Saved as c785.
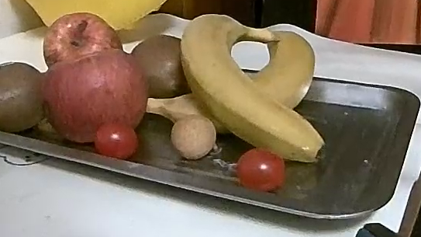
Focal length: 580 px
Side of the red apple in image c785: left.
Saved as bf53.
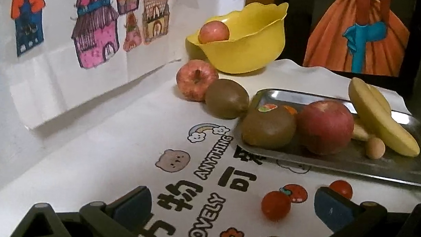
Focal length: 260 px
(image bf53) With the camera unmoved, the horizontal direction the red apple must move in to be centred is left.
